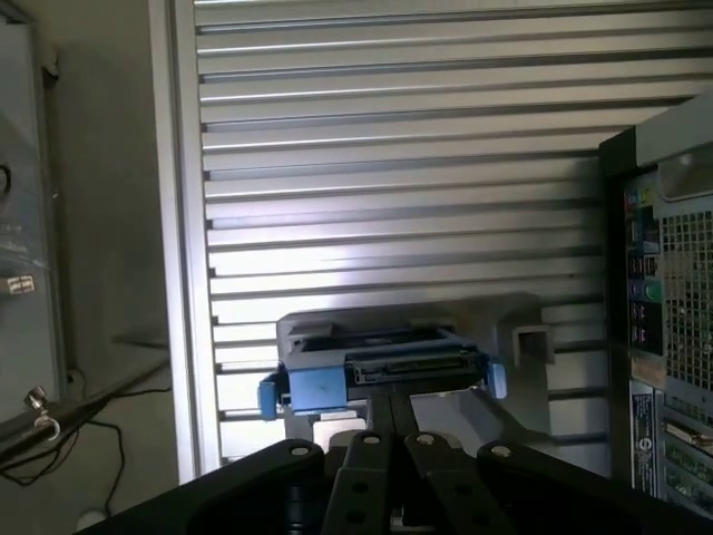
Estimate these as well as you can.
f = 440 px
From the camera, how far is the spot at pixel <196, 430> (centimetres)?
36.7
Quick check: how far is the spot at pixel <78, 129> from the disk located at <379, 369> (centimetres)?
133.1
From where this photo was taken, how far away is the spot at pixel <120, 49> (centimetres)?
119.5
